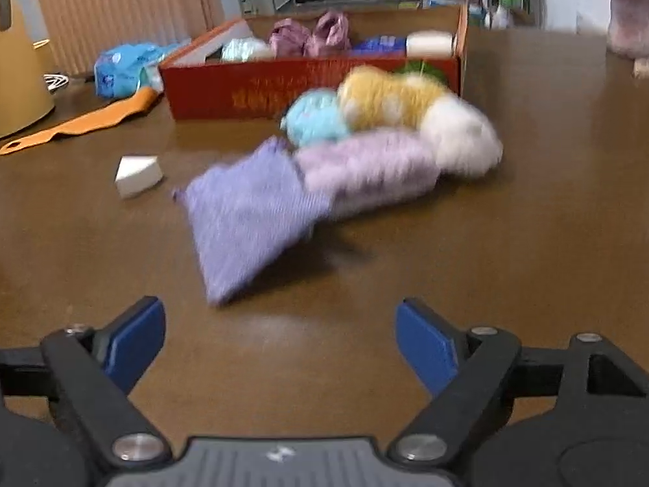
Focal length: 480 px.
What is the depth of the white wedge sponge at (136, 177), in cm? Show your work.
True span: about 4.4 cm
Opposite edges: (115, 177), (163, 177)
Apparent span = 163 - 115 = 48 px
Distance from the camera = focal length * true span / apparent span = 480 * 4.4 / 48 = 44.0 cm
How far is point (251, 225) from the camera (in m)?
0.296
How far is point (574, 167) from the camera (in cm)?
34.5
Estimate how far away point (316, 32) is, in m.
0.627
